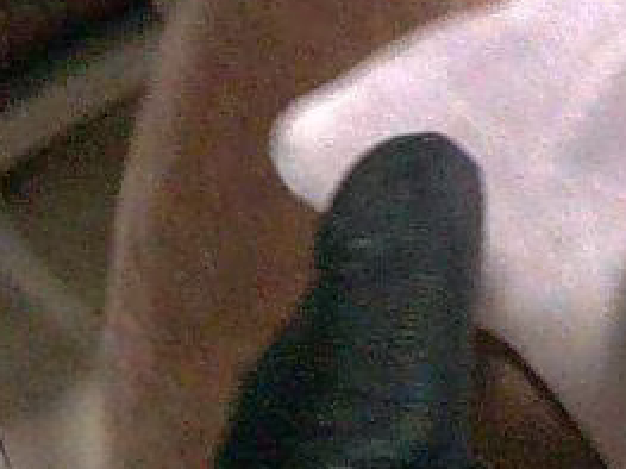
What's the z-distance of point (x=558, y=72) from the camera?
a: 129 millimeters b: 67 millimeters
a
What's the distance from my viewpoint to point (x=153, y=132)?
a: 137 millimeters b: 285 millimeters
b
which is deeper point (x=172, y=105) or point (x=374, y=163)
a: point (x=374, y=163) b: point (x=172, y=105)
b
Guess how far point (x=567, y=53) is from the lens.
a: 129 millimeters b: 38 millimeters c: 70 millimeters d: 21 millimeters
a
